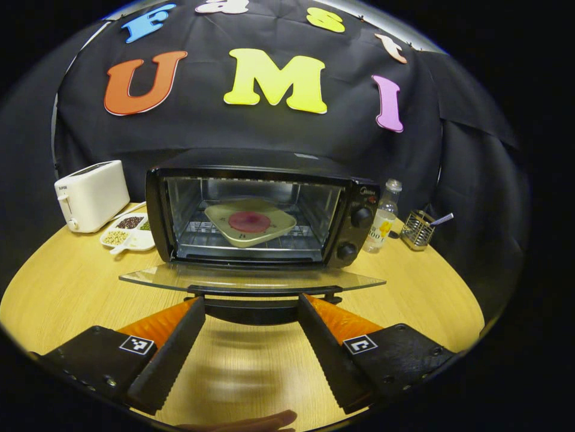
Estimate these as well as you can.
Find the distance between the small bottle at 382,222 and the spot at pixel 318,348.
33.0cm
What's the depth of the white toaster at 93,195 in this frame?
25.8cm
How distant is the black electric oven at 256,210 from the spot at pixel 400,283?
33.8cm
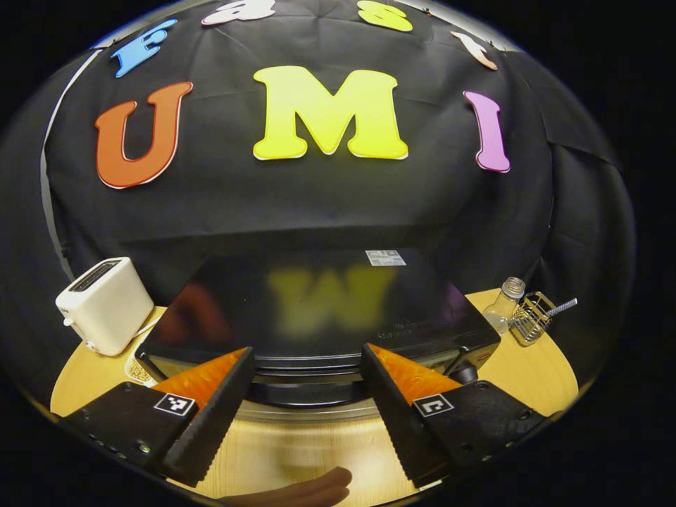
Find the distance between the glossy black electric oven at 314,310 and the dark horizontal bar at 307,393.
8.0cm
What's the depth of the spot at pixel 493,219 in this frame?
51.0cm
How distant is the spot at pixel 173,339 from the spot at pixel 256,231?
32.1cm
